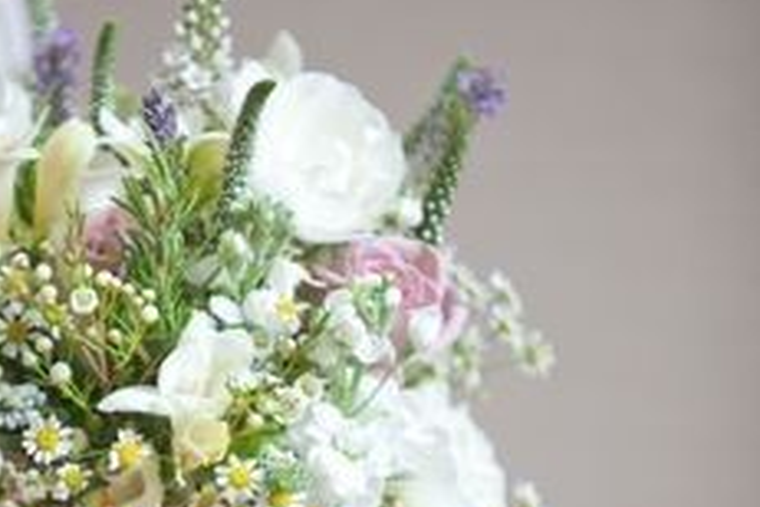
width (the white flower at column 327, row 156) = 6 cm
